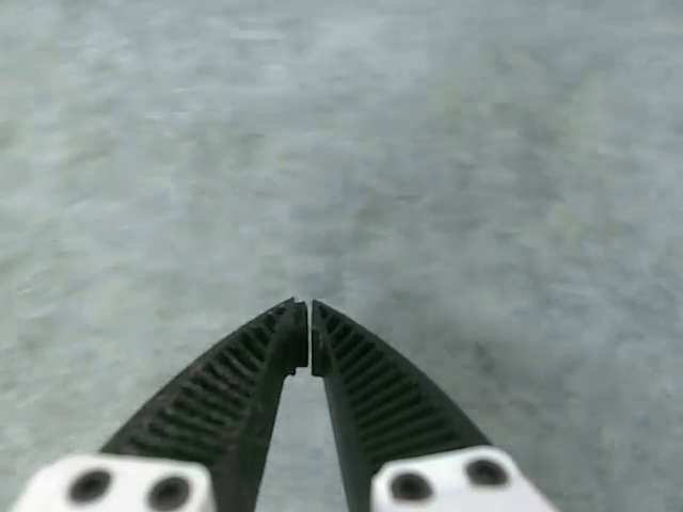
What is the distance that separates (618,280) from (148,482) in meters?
0.143

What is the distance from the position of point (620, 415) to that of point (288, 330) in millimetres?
110

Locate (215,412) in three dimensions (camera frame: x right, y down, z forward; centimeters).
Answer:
(-2.3, 3.0, 9.1)

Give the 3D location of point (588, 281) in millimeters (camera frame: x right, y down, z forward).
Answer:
(79, 10, 152)

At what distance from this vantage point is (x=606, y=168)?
0.153 meters

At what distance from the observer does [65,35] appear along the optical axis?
15.1 cm

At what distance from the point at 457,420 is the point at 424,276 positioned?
2.62 inches

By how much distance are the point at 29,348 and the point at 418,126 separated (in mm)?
138

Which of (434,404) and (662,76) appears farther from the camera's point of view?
(662,76)

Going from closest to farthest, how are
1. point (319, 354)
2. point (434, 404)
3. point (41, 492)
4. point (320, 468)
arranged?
point (41, 492), point (434, 404), point (319, 354), point (320, 468)

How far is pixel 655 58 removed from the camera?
0.504 feet

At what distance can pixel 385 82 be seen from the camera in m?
0.153

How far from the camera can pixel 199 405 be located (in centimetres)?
9.1

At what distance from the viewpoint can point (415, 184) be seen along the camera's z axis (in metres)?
0.152

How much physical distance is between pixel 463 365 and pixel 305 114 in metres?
0.092

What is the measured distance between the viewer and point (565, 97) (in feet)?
0.502

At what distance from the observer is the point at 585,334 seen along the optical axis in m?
0.151

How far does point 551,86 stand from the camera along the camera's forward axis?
153mm

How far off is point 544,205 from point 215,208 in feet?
0.337

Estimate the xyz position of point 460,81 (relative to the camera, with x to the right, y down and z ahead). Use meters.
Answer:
(0.039, -0.053, 0.153)

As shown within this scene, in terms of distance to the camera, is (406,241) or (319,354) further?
(406,241)

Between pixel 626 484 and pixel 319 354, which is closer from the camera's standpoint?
pixel 319 354

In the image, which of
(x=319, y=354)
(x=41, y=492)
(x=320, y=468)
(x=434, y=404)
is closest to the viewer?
(x=41, y=492)
